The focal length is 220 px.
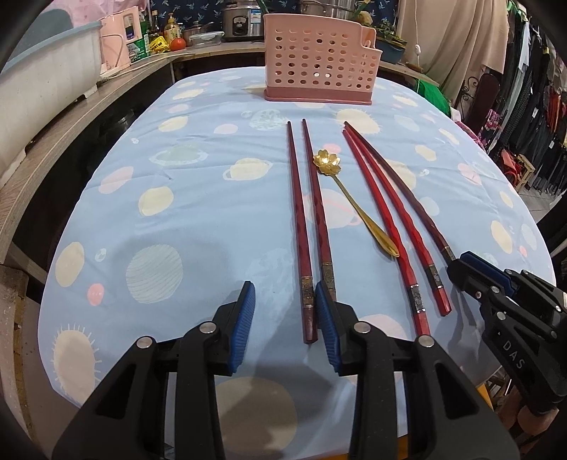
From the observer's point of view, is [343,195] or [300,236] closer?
[300,236]

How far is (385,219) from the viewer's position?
6.31 inches

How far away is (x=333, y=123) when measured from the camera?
251mm

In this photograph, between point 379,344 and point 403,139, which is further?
point 403,139

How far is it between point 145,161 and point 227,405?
24.0cm

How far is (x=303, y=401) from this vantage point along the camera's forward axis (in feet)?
0.293

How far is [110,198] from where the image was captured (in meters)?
0.167

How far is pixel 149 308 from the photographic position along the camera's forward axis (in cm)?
11.4

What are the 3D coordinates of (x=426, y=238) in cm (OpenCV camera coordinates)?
(11.9, 0.8, 15.3)

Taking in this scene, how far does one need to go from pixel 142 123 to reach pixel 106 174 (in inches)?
4.86

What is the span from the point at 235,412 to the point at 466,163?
1.287ft

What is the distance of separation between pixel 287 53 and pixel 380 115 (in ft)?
0.551

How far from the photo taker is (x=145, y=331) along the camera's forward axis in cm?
10.5

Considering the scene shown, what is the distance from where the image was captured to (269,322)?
116 mm

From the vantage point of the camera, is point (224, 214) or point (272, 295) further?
point (224, 214)

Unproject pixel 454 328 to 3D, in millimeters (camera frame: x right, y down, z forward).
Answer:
(121, 71, 108)

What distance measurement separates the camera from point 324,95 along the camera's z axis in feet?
0.957

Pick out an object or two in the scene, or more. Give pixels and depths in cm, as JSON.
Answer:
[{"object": "counter", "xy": [177, 212], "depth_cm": 15.9}, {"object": "gold spoon", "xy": [349, 198], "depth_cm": 17.4}, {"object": "pink basket", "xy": [319, 60], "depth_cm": 24.3}]
